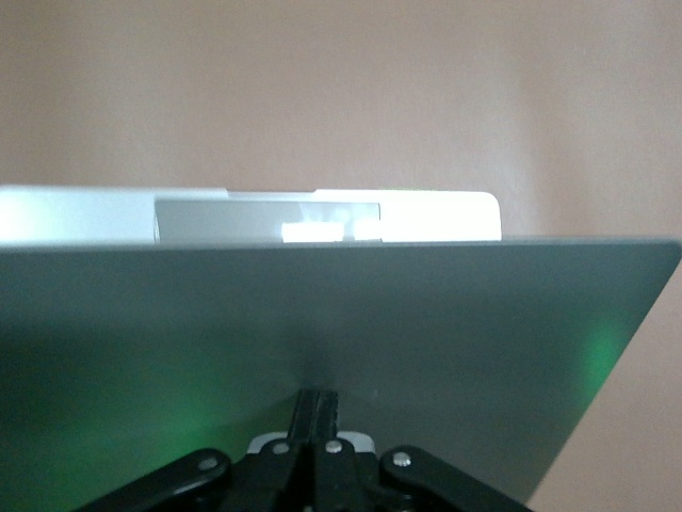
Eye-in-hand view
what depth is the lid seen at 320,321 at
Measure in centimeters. 14.4 centimeters
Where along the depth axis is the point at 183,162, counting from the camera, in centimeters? 25.1 centimeters
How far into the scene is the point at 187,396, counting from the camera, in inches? 6.0 inches
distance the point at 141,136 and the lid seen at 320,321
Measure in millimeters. 182 millimeters
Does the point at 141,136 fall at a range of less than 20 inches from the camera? Yep
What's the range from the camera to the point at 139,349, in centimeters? 14.1 centimeters
